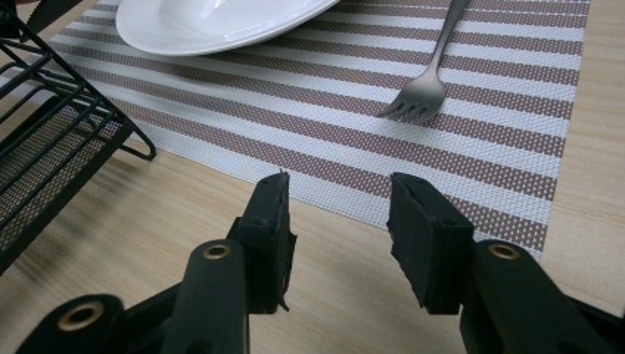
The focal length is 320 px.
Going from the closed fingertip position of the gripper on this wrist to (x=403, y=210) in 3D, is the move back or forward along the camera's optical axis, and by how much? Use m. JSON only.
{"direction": "back", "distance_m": 0.025}

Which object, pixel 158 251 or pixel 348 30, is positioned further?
pixel 348 30

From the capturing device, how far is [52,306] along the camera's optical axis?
0.156 meters

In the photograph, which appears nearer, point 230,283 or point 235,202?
point 230,283

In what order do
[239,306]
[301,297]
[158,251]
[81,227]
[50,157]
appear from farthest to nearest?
1. [50,157]
2. [81,227]
3. [158,251]
4. [301,297]
5. [239,306]

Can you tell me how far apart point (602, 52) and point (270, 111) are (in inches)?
6.96

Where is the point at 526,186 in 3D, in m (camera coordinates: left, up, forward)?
(-0.089, -0.004, 0.132)

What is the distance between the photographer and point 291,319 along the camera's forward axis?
12.6cm

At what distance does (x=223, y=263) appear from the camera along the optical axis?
0.064 m

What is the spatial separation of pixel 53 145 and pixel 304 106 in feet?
0.407

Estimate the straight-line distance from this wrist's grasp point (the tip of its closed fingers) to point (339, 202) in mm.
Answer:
37

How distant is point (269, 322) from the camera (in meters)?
0.127

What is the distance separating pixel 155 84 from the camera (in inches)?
9.46

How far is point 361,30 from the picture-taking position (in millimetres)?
217

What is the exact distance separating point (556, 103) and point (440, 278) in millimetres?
132

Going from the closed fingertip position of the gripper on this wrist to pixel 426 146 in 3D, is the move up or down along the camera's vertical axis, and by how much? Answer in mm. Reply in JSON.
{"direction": "up", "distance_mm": 21}

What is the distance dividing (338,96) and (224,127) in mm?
71

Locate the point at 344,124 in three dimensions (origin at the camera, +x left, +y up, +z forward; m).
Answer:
(-0.018, 0.028, 0.175)

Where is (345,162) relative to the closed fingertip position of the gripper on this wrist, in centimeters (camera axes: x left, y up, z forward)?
(-0.8, 1.3, 4.8)

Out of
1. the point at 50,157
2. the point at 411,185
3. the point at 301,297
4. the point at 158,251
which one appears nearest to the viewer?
the point at 411,185

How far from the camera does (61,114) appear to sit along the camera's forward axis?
0.804 feet

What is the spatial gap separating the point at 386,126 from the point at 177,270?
125 millimetres

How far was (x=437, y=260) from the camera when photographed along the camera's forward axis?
0.070 meters

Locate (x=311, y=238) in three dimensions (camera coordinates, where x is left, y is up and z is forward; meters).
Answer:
(0.000, -0.027, 0.143)

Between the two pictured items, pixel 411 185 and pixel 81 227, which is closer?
pixel 411 185

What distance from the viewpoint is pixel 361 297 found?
0.125m

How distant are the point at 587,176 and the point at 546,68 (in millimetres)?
66
